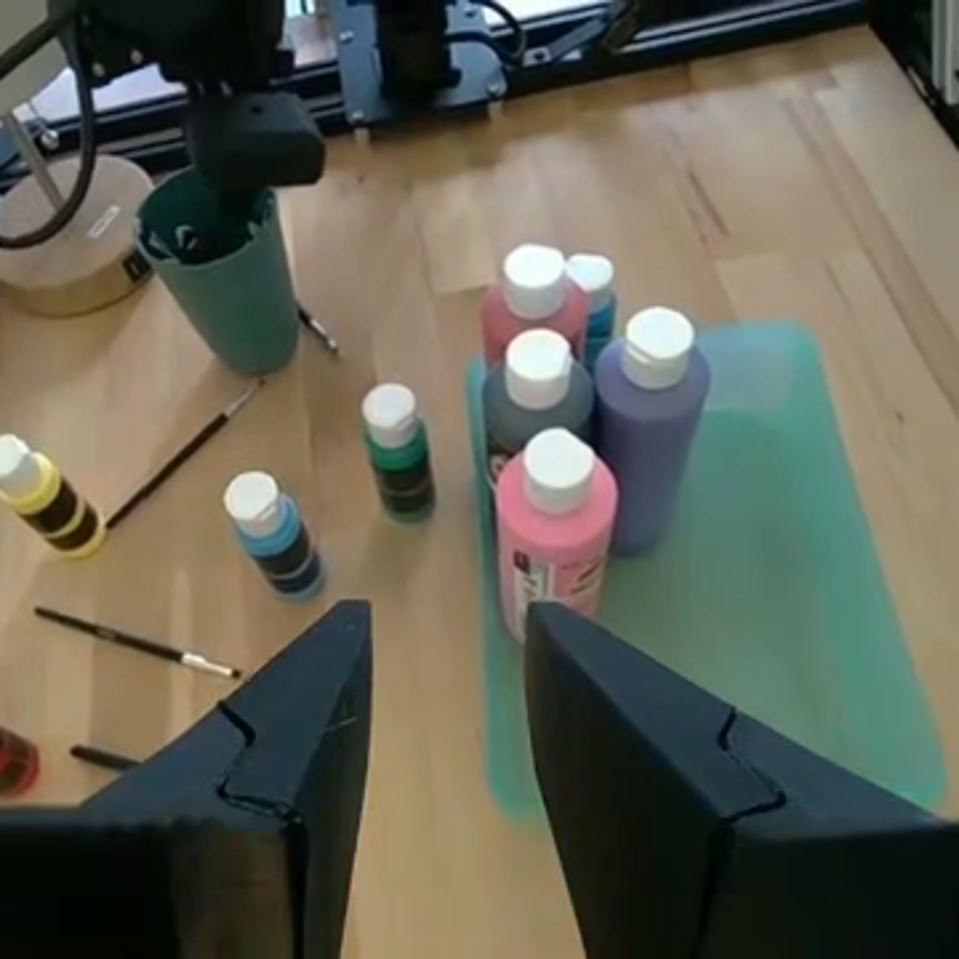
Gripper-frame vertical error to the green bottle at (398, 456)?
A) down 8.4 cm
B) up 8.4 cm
A
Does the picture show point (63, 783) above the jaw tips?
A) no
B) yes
A
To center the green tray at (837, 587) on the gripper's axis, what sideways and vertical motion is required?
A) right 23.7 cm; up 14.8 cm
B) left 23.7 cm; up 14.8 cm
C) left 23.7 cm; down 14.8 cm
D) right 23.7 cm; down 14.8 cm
D
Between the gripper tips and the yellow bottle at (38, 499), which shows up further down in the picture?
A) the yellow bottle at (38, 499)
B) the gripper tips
B
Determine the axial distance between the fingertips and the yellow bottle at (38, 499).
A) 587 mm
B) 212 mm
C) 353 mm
C
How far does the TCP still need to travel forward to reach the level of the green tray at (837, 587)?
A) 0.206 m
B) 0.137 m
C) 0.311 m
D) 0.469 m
C
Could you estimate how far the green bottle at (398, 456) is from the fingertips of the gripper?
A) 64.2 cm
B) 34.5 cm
B
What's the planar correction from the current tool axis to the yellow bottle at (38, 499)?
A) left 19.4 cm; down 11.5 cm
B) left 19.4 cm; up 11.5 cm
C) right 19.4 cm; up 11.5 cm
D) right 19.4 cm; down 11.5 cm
A
